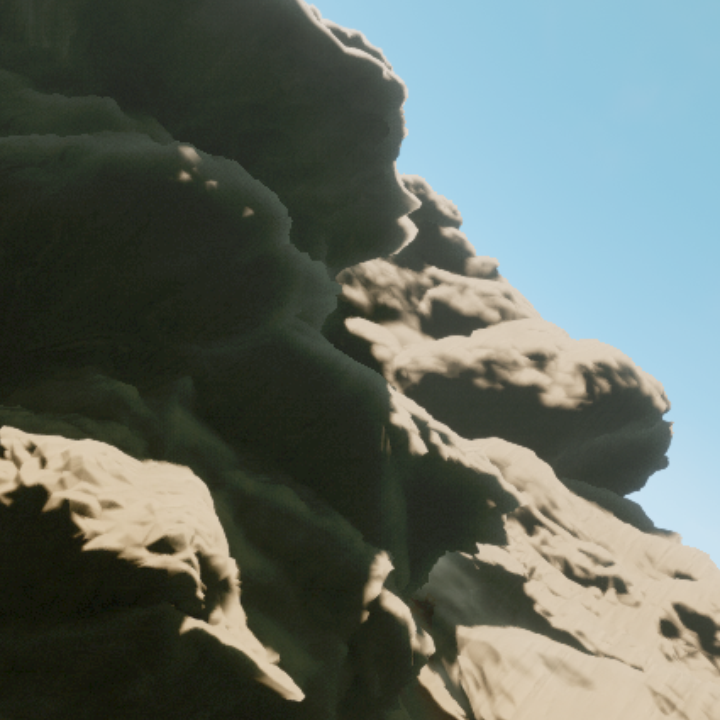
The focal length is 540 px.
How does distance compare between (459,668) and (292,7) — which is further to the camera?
(459,668)

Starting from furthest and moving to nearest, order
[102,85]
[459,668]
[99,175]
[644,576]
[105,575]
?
[644,576]
[459,668]
[102,85]
[99,175]
[105,575]

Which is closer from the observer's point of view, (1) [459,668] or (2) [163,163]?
(2) [163,163]

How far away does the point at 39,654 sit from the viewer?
51.9ft

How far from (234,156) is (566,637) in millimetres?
54002

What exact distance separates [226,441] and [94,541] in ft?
54.6

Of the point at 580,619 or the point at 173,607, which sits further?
the point at 580,619

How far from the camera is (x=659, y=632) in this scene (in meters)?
57.5

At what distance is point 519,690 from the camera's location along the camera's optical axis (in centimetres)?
4678

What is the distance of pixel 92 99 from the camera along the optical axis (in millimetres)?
37077

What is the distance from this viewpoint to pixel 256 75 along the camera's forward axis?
4475 cm

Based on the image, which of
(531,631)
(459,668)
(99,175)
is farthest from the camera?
(531,631)

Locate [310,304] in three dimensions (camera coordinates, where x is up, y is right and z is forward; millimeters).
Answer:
(5188, -4675, 48434)

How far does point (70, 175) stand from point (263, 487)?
20.1m

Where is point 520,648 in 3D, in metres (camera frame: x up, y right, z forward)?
(-24.82, 13.60, 49.81)

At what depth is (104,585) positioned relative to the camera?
675 inches

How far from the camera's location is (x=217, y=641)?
1924cm

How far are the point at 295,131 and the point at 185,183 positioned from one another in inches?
860

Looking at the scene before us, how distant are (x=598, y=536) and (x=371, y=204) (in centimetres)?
4987

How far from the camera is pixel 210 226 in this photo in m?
30.5

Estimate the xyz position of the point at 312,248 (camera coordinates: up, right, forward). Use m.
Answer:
(11.70, -5.17, 55.19)

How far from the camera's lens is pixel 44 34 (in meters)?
44.0

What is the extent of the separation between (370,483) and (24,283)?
24.8 metres
